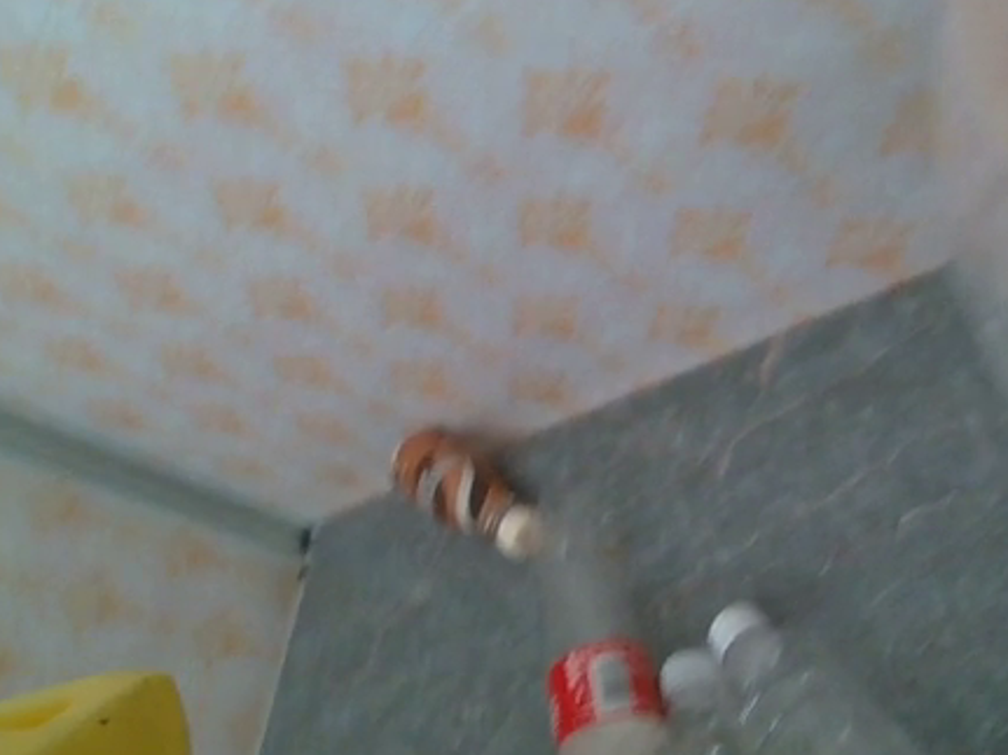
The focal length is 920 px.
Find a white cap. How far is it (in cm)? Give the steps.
Position in the image: (735, 620)
Edges: (709, 644), (758, 608)
Size in pixels = sqrt((758 - 709)**2 + (644 - 608)**2) = 61 px
Real size ~ 3.2 cm
Depth = focal length * real size / size in pixels = 920 * 3.2 / 61 = 48.3 cm
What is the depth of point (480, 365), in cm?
68.7
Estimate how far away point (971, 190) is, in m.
0.165
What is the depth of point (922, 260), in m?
0.546
